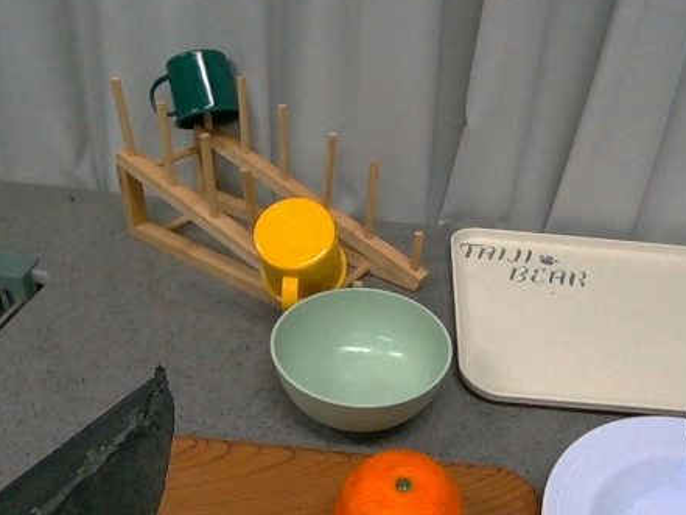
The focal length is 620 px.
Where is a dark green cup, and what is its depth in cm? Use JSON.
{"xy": [201, 83], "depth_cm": 66.7}
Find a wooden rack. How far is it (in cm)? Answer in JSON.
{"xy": [248, 192], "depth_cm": 55.6}
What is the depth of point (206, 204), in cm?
61.8
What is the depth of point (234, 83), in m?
0.692
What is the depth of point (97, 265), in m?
0.649
